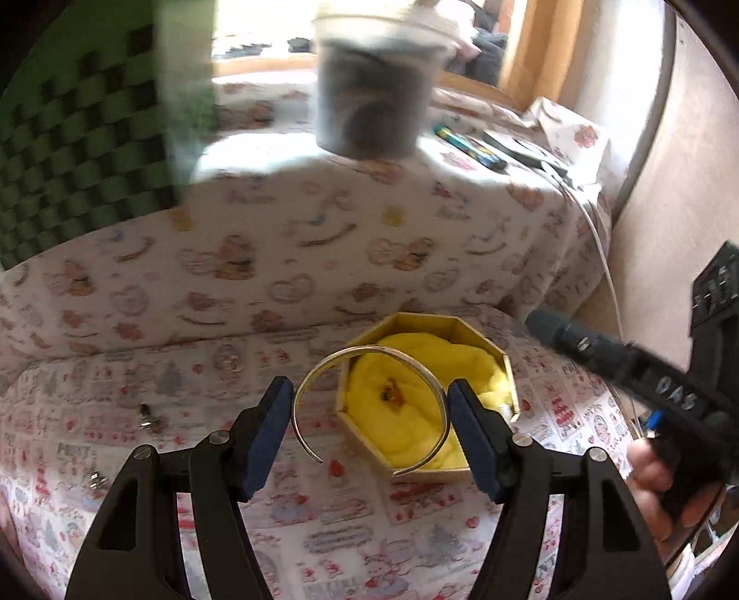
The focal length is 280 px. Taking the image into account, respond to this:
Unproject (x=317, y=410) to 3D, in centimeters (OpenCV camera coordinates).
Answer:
(-3.7, 7.5, 19.7)

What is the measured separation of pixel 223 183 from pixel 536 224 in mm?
248

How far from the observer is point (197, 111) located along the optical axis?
0.375ft

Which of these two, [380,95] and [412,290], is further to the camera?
[412,290]

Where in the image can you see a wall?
[670, 207]

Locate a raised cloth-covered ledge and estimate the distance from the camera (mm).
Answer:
[324,240], 179 mm

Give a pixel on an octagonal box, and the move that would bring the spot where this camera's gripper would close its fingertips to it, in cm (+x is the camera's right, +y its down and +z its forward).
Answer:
[455, 473], offset (5.2, 6.3, 1.2)

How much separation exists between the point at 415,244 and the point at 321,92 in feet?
0.41

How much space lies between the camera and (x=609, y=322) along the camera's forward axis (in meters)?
0.26

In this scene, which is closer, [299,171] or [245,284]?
[299,171]

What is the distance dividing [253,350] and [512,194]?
24.0 centimetres

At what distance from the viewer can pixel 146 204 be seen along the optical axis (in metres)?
0.10

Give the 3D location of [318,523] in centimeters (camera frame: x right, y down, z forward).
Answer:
(-3.2, 13.7, 14.1)

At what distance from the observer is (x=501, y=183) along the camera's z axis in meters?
0.18

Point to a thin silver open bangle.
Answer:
(370,354)

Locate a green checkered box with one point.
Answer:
(88,138)

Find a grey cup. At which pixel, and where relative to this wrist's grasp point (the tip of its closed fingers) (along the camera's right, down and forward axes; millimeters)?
(374, 87), offset (4, -159, -6)

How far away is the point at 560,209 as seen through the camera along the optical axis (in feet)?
0.69

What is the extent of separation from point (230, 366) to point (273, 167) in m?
0.15

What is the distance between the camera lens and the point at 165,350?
202 millimetres

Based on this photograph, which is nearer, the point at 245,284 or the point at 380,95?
the point at 380,95

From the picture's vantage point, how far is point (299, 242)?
0.572ft

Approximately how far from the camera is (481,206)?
0.18m
